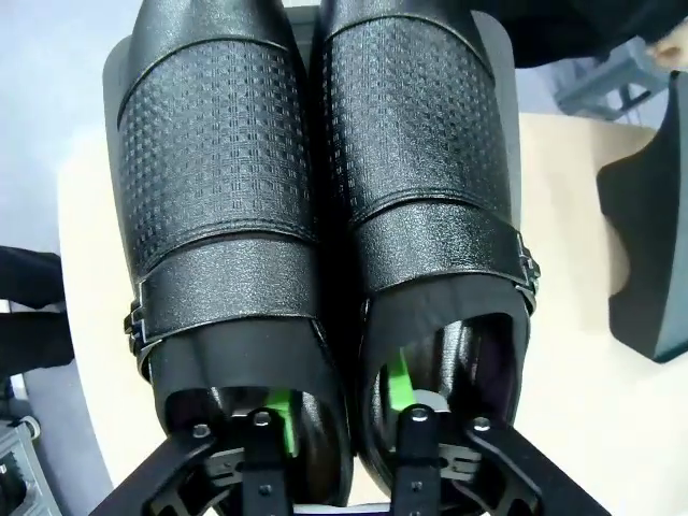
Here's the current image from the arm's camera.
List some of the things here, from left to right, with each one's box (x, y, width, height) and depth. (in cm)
dark gray curved stand: [103, 5, 418, 224], 17.5 cm
gray plastic stool: [555, 38, 115, 83], 92.2 cm
dark gray curved stand: [598, 73, 90, 289], 25.7 cm

